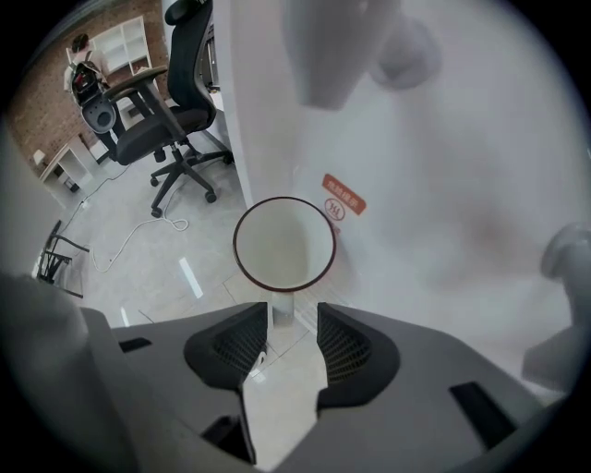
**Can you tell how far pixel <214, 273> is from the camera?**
62.4 cm or so.

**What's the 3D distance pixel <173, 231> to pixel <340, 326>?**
About 96.9 cm apart.

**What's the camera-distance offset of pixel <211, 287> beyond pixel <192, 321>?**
My estimate is 53.6 cm.

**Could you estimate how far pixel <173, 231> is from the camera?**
I'd say 67.4 cm.

